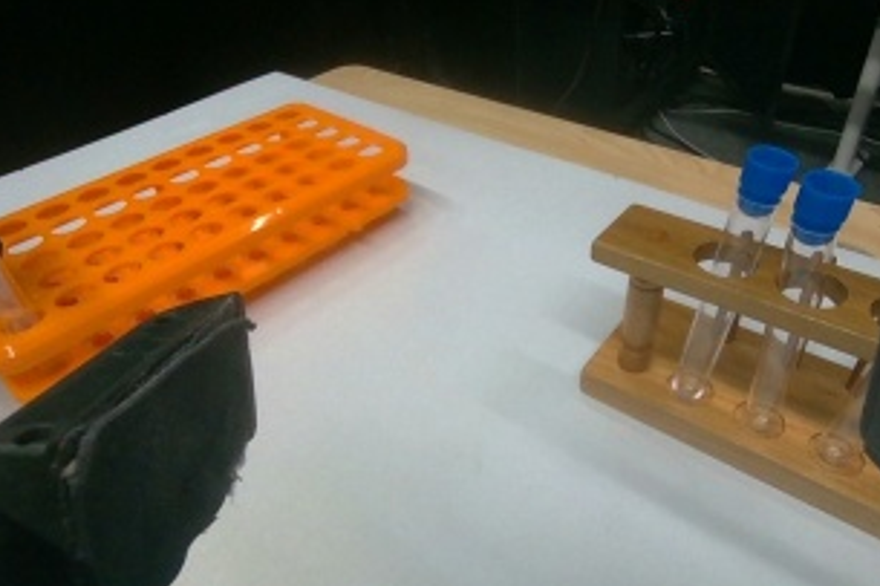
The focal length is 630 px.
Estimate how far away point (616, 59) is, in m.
1.618
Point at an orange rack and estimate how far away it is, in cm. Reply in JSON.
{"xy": [197, 223], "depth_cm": 33.3}
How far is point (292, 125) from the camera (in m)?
0.428
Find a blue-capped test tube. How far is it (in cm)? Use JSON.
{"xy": [771, 163], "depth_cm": 20.0}
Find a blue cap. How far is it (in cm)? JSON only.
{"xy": [832, 189], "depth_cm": 18.6}
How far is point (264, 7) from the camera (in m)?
1.352
